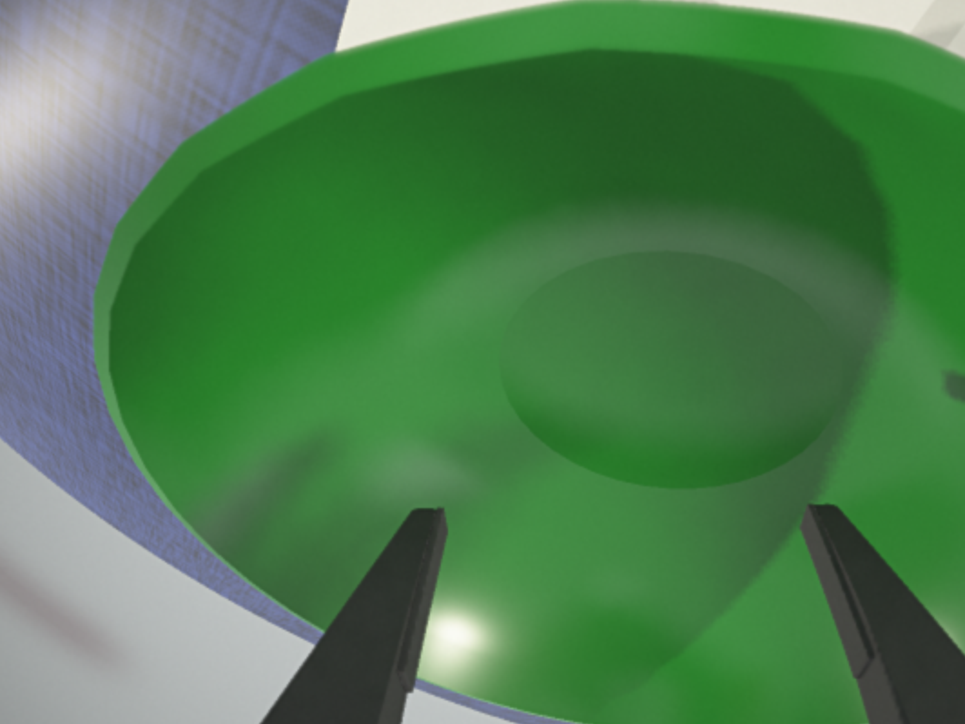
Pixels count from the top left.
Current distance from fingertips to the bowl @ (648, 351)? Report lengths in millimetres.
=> 42mm
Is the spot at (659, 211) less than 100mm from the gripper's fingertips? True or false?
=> true
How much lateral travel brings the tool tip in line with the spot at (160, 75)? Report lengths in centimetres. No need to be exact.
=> left by 10cm
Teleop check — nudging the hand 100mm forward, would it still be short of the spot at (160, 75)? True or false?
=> false
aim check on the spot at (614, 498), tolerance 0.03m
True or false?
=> false
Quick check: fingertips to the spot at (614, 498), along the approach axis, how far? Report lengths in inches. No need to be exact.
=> 2in
